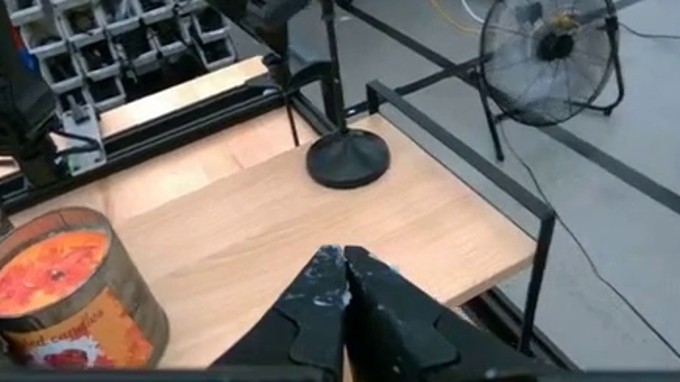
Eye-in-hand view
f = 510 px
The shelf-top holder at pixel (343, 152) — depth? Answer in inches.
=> 16 inches
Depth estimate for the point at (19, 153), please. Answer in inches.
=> 24 inches
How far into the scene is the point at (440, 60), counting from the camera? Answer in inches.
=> 97 inches
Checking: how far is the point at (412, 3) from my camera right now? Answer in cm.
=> 297 centimetres
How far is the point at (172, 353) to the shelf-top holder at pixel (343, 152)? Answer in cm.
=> 20 centimetres
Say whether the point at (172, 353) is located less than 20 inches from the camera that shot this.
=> yes
